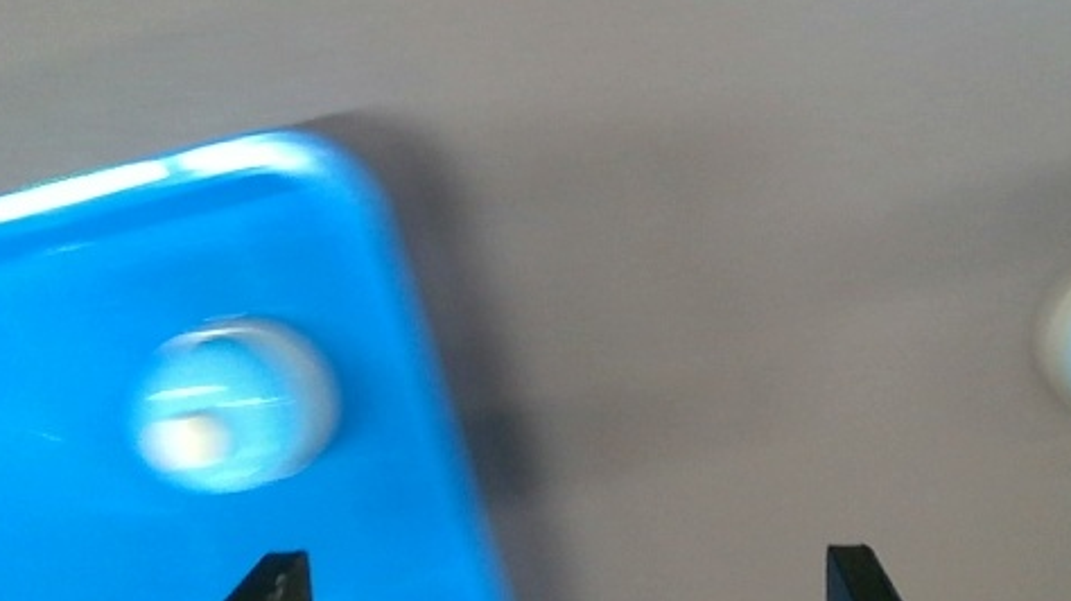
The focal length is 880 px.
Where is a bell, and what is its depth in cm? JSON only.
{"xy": [233, 405], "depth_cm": 30.3}
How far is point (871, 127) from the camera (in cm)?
29.1
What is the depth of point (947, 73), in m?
0.284
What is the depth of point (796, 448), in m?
0.321
